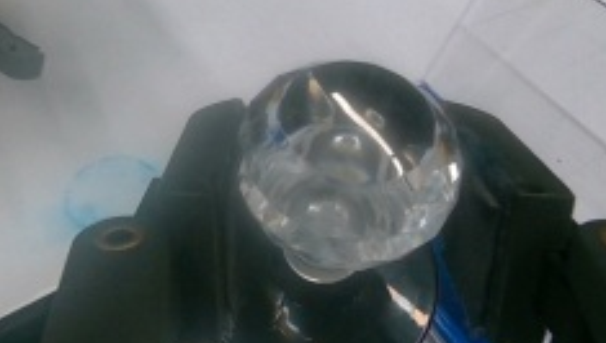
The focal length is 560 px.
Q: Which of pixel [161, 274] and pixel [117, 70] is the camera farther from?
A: Pixel [117, 70]
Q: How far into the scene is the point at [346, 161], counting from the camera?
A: 3.3 inches
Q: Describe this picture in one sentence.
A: A clear, faceted, knob-like object sits between dark gripper parts above a pale surface that has a faint blue ring-shaped mark on it.
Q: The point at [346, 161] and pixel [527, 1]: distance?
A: 8.5 inches
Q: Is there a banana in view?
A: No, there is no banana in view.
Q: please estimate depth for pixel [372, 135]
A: 3.3 inches
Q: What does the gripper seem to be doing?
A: Holding or grasping a clear knob-like object.
